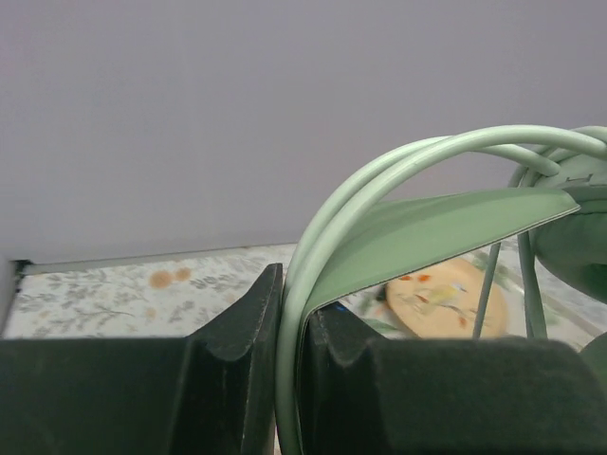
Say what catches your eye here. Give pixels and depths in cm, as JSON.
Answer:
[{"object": "ear cup", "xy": [574, 242], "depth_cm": 14.2}]

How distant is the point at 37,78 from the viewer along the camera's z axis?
44.3 centimetres

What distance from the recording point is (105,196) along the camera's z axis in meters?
0.600

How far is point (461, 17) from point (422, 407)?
1.840 ft

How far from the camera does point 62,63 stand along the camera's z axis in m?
0.434

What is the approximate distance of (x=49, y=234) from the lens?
64.5 centimetres

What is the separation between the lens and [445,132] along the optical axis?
0.608 metres

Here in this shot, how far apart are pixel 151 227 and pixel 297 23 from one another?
0.426 meters

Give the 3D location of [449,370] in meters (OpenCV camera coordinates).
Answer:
(0.013, 0.012, 0.032)

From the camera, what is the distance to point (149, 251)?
719 mm

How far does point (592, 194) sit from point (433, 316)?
1.832 ft

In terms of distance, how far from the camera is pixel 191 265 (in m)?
0.698

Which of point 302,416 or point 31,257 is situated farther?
point 31,257

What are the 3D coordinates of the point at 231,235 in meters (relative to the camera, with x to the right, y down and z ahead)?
(-0.124, 0.009, 0.723)

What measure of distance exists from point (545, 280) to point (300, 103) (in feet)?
1.952

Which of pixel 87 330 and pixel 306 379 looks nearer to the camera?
pixel 306 379

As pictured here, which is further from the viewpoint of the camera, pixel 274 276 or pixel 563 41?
pixel 563 41

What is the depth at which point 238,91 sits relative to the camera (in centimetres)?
50.0
